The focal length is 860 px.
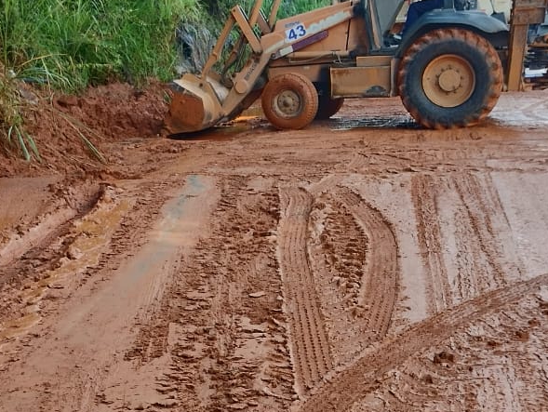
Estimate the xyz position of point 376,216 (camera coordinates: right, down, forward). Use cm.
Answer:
(68, 7, 568)

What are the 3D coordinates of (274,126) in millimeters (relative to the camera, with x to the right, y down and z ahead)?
(10, -896, 9856)

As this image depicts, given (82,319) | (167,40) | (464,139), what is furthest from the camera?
(167,40)

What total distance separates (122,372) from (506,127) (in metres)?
6.66

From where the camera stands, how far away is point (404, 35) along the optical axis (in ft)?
31.3

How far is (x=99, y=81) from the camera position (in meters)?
9.89

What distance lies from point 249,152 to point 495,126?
294 cm

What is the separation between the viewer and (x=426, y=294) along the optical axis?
4.21m

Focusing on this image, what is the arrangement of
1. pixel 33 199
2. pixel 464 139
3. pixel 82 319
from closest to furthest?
pixel 82 319, pixel 33 199, pixel 464 139

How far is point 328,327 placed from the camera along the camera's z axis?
3.85 metres

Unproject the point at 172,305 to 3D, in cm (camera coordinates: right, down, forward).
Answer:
(-50, 49, 419)

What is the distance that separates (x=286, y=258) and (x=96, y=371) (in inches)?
64.7

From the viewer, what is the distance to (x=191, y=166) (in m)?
7.49

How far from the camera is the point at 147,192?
6.58m

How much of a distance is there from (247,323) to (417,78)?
230 inches

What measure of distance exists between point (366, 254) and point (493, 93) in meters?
4.71

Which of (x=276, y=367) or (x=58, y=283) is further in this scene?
(x=58, y=283)

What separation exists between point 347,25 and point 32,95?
378 cm

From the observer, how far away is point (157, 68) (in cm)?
1087

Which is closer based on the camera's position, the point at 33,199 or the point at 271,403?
the point at 271,403

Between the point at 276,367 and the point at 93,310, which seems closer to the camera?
the point at 276,367

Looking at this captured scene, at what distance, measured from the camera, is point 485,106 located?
29.8 ft

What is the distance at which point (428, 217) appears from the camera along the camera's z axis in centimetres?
561
